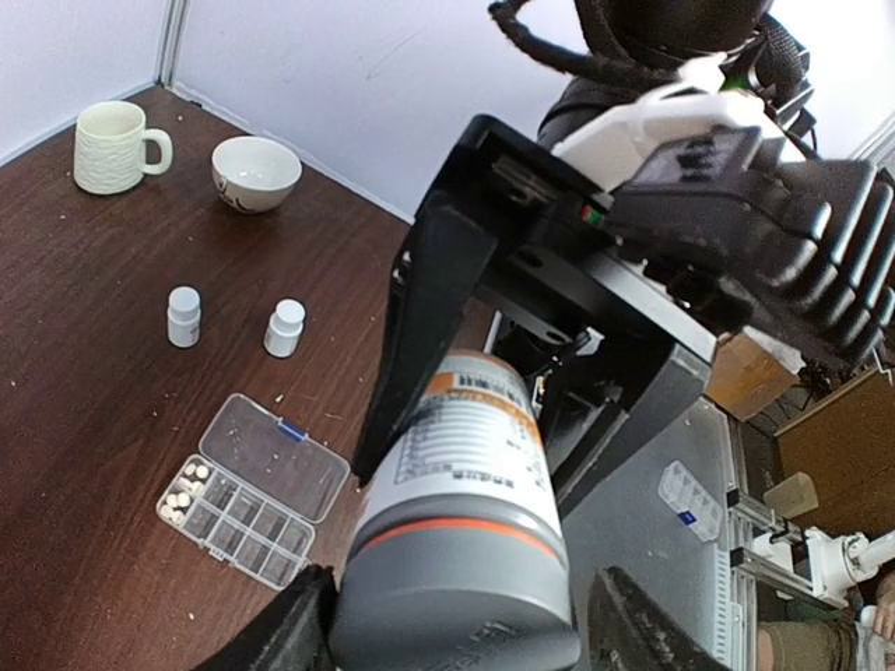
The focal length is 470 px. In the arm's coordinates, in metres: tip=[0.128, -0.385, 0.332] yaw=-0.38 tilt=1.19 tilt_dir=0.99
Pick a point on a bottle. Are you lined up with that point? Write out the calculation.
Bottle: pixel (287, 320)
Going straight down, the gripper lands at: (465, 593)
Gap right in the image ≈ -0.062 m
Gap up in the image ≈ 0.277 m
Image right, in the arm's axes = (cos(yaw), sin(yaw)) = (cos(-0.38), sin(-0.38)) = (0.929, -0.371)
Image up, in the arm's axes = (-sin(yaw), cos(yaw)) = (0.371, 0.929)
Move = gap right × image right + gap up × image up = -0.062 × (0.929, -0.371) + 0.277 × (0.371, 0.929) = (0.045, 0.280) m
Target = tip + move = (0.128, -0.385) + (0.045, 0.280) = (0.173, -0.105) m
Distance to move = √(0.045² + 0.280²) = 0.284 m
Lined up (within 0.02 m)? 0.284 ≥ 0.02, so no
